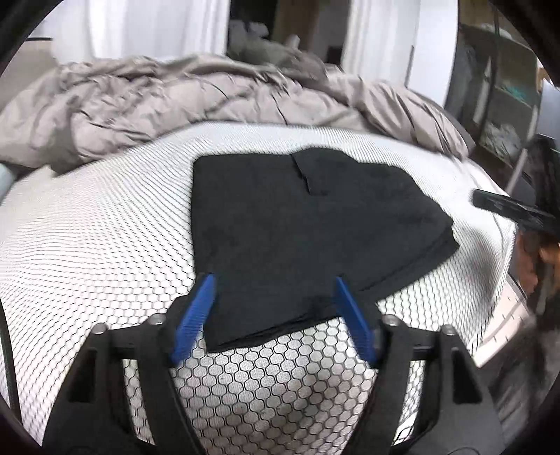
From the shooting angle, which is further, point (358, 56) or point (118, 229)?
point (358, 56)

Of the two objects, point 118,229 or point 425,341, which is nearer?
point 425,341

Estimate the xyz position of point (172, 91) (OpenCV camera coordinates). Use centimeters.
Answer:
(-32.5, -42.7, 55.5)

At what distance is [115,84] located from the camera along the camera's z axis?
49.0cm

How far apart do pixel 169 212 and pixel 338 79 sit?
786 mm

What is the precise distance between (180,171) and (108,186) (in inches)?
5.86

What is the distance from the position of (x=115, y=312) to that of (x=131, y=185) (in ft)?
0.821

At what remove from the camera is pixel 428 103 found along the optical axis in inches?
25.15

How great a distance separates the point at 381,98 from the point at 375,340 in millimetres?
869

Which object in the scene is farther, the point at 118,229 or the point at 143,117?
the point at 143,117

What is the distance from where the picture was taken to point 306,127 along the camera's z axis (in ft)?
2.105

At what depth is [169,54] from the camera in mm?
1171

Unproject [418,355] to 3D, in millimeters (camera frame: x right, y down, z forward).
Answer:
(56, 50, 58)

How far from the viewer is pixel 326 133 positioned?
61.8 centimetres

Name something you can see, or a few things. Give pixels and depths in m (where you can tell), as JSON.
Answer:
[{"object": "crumpled grey-beige duvet", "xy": [196, 102], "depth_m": 0.565}, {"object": "folded black fabric pants", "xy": [308, 224]}]

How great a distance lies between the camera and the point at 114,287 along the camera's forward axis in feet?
0.594

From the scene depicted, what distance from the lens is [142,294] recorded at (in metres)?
0.182

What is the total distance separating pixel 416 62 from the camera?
1.434m
